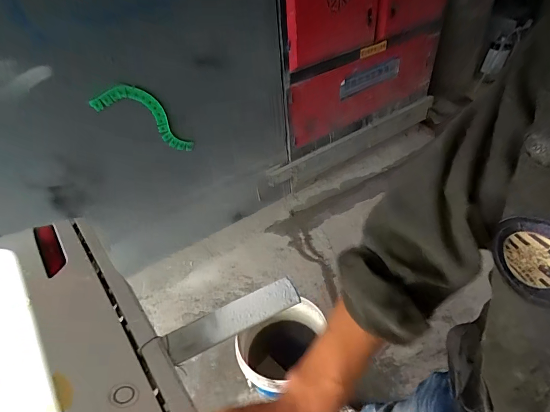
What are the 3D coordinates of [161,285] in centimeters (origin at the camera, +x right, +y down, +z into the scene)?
(-55.2, 38.7, 165.3)

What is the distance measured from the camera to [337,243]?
179.8cm

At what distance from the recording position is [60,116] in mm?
1149

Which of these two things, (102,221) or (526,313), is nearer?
(526,313)

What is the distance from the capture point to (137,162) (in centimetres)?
146.2

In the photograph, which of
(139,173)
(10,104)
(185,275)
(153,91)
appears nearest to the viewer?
(10,104)

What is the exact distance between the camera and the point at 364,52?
1626 millimetres

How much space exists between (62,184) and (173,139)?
445 millimetres

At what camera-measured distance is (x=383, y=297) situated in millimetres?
314

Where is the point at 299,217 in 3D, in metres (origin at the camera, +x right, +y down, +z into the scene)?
(0.134, 0.064, 1.892)

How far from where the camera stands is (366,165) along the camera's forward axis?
2040 millimetres

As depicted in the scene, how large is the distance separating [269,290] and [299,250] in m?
1.318

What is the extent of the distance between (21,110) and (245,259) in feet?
3.595

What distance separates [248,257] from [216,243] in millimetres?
190

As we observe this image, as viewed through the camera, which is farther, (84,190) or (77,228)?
(84,190)

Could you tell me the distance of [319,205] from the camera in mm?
1948

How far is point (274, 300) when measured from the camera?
438mm

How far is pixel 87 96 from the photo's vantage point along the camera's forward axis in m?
1.148

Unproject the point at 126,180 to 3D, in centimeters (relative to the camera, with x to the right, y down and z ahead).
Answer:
(-64.5, -11.3, 147.7)

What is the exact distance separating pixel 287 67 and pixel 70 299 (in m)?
1.274

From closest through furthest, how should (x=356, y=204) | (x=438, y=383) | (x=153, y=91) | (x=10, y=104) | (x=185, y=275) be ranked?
(x=438, y=383) < (x=10, y=104) < (x=153, y=91) < (x=185, y=275) < (x=356, y=204)

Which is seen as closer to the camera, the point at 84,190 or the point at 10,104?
the point at 10,104

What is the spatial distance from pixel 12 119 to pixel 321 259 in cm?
135.2
